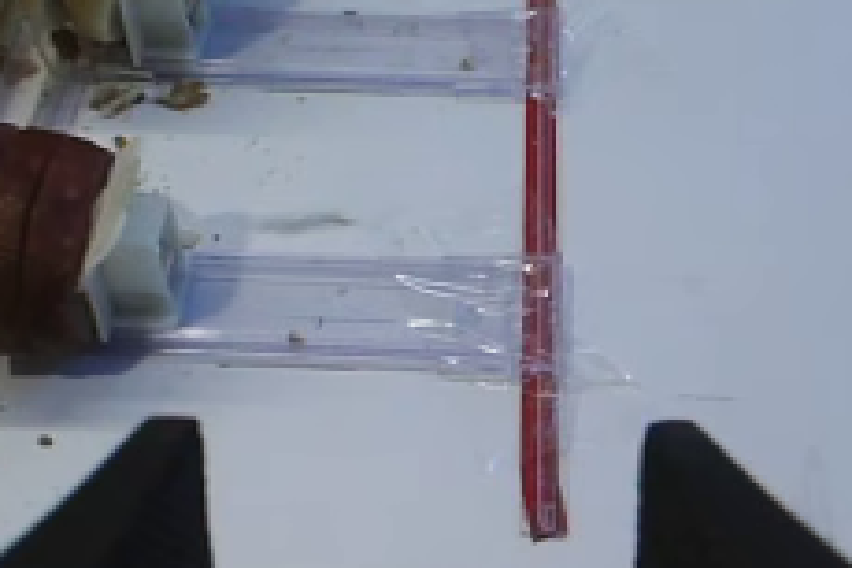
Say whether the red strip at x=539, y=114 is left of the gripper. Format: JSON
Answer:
{"value": false}
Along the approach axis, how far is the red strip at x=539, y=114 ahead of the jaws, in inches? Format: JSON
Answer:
{"value_in": 10.7}
